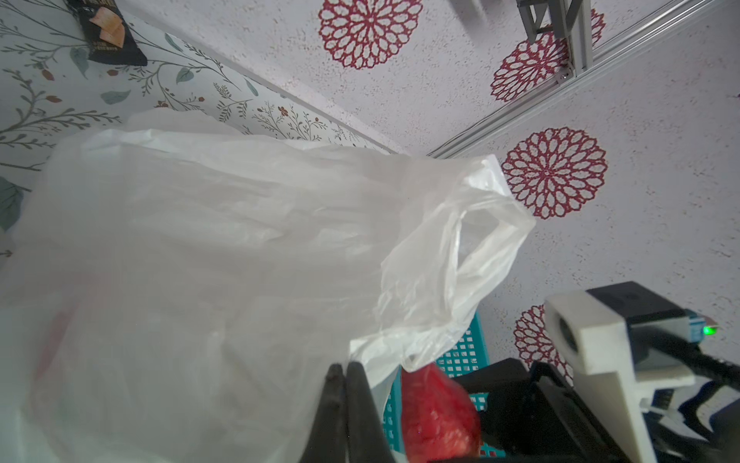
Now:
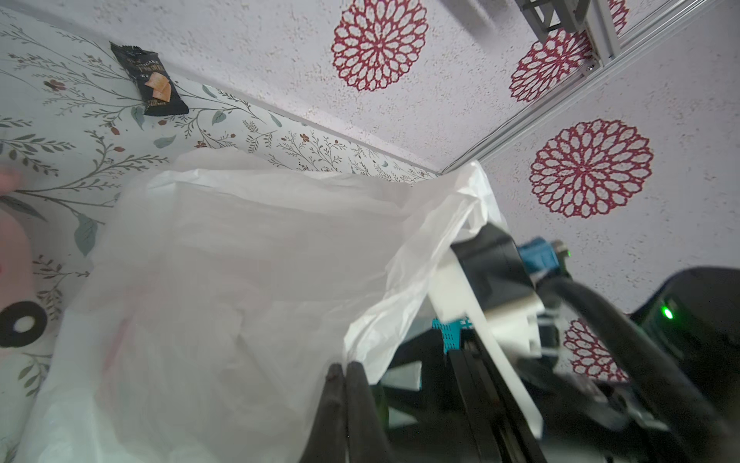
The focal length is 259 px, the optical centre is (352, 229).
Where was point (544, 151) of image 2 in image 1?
[514, 151]
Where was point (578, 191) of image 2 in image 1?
[541, 193]
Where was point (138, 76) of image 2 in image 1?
[80, 9]
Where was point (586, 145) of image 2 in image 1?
[552, 150]
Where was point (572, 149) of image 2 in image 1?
[540, 153]
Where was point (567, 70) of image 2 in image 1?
[544, 75]
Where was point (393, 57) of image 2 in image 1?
[383, 35]
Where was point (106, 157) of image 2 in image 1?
[36, 108]
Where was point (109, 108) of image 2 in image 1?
[40, 45]
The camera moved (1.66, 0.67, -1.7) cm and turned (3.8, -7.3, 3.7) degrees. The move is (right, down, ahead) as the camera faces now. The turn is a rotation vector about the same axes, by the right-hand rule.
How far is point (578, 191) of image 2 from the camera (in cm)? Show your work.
In image 1: (541, 193)
Lens distortion: small
Corrected for the turn = (541, 193) rotated by (-3.8, 7.3, -3.7) degrees = (592, 193)
Disparity in x = 592 - 578 = 14 px
Pixels from centre = 592 - 352 = 240 px
Depth = (focal length * move right - pixels from centre * move ahead) / disparity = (259 * 1.66 - 240 * (-1.7)) / 14 = (429.94 - (-408)) / 14 = 837.94 / 14 = 59.9 cm
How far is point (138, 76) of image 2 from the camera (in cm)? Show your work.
In image 1: (80, 9)
Lens distortion: small, but non-square pixels can throw off triangulation
Estimated depth ~ 31.1 cm
